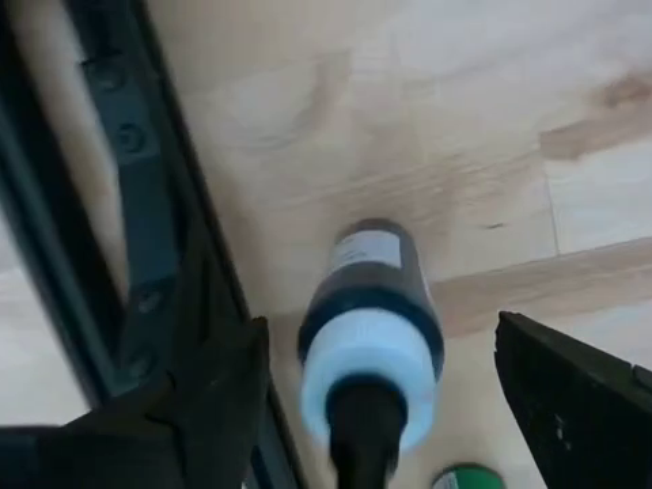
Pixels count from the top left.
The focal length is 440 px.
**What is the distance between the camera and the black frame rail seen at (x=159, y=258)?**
15.3 cm

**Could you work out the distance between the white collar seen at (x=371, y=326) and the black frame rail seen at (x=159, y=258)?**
9.3 cm

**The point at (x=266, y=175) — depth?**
18.1 cm

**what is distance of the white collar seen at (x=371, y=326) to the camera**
8.9 cm

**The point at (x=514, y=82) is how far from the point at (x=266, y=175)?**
10.1 cm

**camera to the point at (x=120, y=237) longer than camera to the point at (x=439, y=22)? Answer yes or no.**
yes

